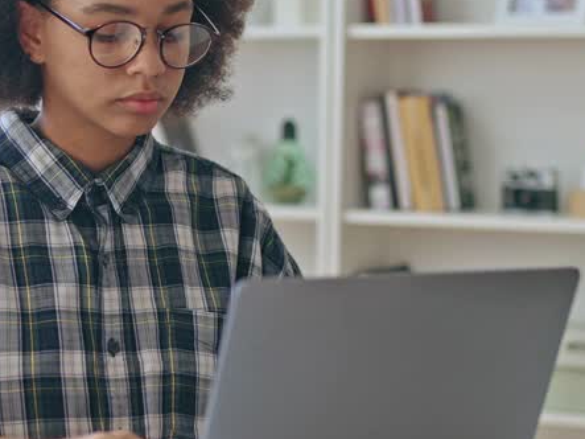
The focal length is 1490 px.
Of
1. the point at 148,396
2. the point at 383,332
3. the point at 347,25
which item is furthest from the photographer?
the point at 347,25

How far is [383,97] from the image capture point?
334 cm

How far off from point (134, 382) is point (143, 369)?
0.06 ft

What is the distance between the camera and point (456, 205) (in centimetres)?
327

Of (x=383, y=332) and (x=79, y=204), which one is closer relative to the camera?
(x=383, y=332)

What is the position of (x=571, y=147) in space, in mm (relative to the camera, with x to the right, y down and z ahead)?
(612, -160, 3366)

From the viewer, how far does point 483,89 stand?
11.2ft

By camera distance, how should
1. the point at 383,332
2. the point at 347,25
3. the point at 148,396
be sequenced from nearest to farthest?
the point at 383,332
the point at 148,396
the point at 347,25

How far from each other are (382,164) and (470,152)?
263 millimetres

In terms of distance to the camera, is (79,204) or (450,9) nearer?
(79,204)

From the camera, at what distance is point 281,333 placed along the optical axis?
3.26 ft

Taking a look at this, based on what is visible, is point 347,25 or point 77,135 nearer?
point 77,135

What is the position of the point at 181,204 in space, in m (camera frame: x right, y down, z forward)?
(-0.12, -0.02, 1.66)

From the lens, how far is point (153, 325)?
1.57m

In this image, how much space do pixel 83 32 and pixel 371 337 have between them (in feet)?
2.10

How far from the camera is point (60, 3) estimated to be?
1.58 metres

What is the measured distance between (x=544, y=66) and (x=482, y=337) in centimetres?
234

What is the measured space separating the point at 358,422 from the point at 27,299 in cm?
56

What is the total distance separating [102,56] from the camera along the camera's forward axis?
60.6 inches

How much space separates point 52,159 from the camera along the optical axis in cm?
157

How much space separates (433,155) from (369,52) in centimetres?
28

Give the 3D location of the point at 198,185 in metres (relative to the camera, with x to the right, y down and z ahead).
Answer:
(-0.11, -0.04, 1.69)

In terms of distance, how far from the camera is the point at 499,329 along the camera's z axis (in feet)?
3.67
